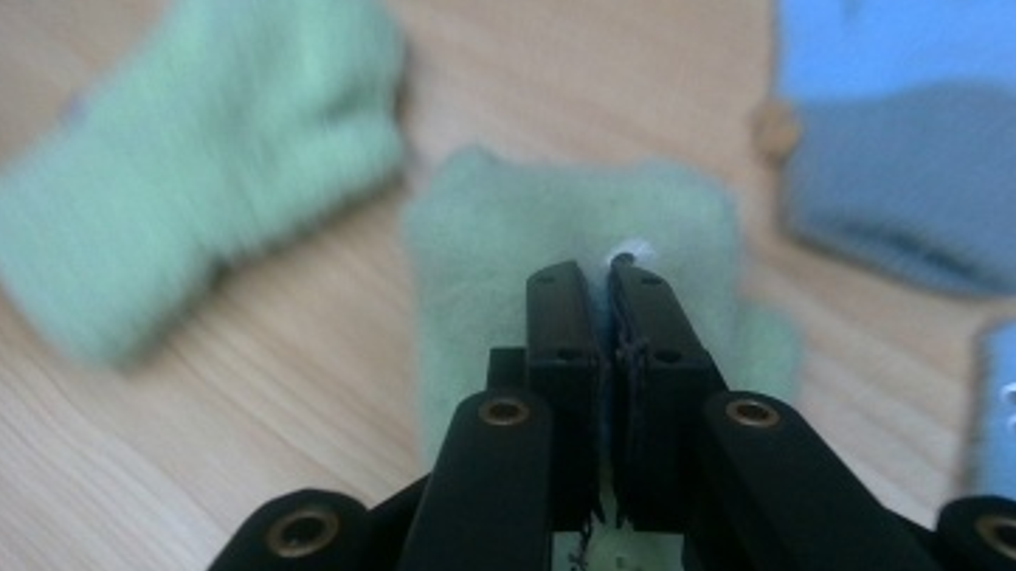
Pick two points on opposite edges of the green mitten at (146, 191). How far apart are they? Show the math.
Physical span ≈ 11.1 cm
Edge pixels: (14, 301), (379, 0)
Apparent span = √((379 - 14)² + (301 - 0)²) = 473 px
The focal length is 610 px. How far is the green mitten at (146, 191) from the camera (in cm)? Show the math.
Distance = focal length × physical span / apparent span = 610 × 11.1 / 473 = 14.3 cm
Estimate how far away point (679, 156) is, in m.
0.167
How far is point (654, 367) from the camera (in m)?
0.071
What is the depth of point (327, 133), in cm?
14.9
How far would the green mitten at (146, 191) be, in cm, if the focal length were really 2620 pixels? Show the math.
Distance = focal length × physical span / apparent span = 2620 × 11.1 / 473 = 61.5 cm
